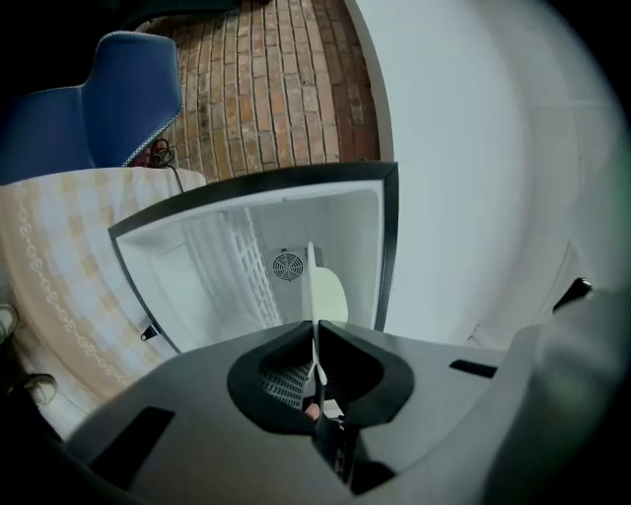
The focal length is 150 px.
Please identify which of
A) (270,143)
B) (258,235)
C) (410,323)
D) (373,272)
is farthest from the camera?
(410,323)

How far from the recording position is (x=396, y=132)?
0.354 metres

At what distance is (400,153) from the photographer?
379mm

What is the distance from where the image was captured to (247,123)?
1.382 feet

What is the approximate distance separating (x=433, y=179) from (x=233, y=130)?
0.749 m

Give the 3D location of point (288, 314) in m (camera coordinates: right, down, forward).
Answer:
(-0.087, 0.204, 0.455)

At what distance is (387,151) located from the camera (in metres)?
0.402

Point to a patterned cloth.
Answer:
(50,266)

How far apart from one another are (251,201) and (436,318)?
1.098m

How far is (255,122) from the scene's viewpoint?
16.66 inches

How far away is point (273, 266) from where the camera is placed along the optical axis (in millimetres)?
387

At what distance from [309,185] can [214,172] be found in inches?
22.37

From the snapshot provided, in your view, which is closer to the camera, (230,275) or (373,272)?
(373,272)

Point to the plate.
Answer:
(314, 292)

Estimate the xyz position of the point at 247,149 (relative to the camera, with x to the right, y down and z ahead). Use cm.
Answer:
(-24.8, -37.5, 46.0)

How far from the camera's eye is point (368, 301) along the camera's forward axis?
0.227m

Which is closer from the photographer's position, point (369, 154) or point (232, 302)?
point (232, 302)

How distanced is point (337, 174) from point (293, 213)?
0.220 m

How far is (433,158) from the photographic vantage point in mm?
386
